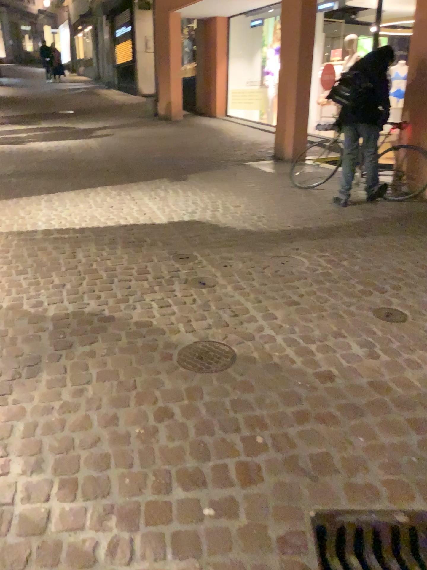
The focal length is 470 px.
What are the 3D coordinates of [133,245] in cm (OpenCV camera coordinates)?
(-63, -27, 376)

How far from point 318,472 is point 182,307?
1338 millimetres

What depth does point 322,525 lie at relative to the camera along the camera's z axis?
1524mm

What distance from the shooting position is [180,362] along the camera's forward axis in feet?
7.40

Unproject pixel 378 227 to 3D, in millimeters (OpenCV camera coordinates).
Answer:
(1503, -469, 4289)

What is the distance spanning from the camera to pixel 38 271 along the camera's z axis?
3.21 m

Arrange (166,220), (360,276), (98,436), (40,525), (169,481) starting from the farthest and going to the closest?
(166,220) > (360,276) > (98,436) > (169,481) > (40,525)

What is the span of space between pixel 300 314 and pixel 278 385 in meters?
0.71

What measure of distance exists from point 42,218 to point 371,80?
3376 mm

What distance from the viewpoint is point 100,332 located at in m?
2.48

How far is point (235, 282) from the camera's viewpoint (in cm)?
313

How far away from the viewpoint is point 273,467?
1.68m

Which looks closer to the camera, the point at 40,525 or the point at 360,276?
the point at 40,525

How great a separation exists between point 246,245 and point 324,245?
0.64 metres

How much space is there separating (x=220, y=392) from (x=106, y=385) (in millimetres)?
498

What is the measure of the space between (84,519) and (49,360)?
91cm

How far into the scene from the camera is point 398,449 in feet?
5.81

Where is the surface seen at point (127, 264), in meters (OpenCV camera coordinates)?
(-0.61, -0.10, 3.36)

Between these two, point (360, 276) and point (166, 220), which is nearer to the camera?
point (360, 276)

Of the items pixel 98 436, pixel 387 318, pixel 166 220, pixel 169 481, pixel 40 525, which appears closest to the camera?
pixel 40 525

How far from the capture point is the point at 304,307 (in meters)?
2.81

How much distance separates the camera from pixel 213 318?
2670 mm

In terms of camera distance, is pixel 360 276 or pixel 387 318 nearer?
pixel 387 318
